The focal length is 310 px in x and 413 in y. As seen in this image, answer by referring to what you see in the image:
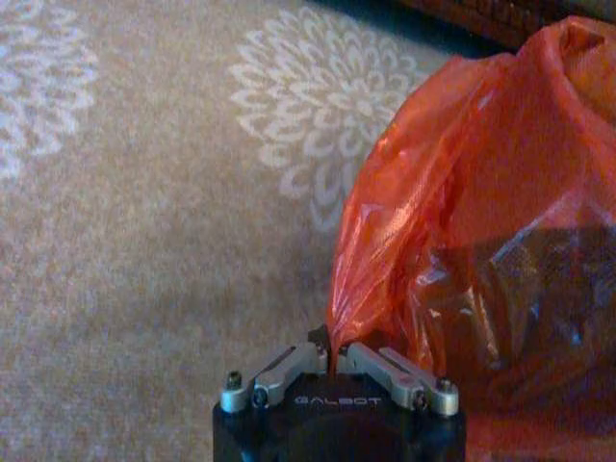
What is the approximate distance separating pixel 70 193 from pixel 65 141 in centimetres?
5.5

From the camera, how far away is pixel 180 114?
0.404 metres

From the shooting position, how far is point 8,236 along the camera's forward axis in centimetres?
28.5

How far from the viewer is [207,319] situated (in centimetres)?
30.6

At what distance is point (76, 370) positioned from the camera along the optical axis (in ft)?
0.846

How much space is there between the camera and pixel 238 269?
1.107 ft

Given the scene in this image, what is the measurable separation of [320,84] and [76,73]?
33.4 centimetres

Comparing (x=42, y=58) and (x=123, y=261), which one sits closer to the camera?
(x=123, y=261)

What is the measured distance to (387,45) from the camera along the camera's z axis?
63.9 cm

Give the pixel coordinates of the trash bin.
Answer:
[539, 308]

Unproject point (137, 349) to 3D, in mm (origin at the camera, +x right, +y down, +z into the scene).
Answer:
(-156, 76, 277)

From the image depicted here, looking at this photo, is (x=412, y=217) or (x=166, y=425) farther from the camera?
(x=166, y=425)

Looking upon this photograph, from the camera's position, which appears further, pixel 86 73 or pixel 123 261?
pixel 86 73

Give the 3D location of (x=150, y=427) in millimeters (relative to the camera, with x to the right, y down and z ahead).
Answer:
(-133, 119, 256)

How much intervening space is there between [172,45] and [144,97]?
9.3 centimetres

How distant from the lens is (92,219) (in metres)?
0.314

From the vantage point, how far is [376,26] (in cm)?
65.9

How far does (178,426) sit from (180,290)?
3.74 inches
